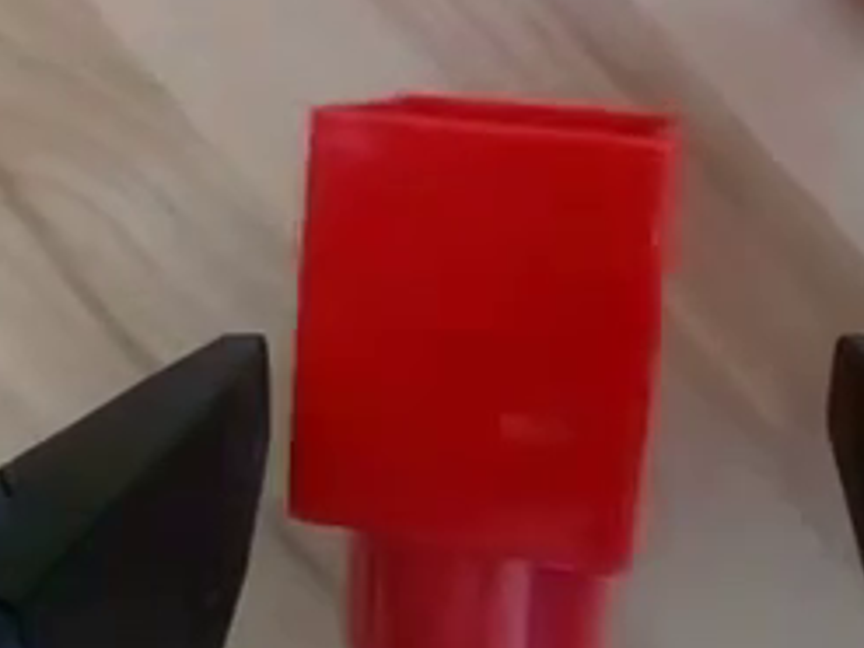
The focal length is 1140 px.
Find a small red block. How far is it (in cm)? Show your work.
Position in the image: (480, 387)
Opposite edges: (291, 391), (650, 417)
Size in the image = √((650 - 291)² + (417 - 391)²) = 360 px
Actual size ≈ 3.0 cm
Depth = focal length · actual size / size in the image = 1140 · 3.0 / 360 = 9.5 cm
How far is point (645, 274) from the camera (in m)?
0.089
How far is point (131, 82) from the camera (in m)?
0.133
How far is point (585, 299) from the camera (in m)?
0.089
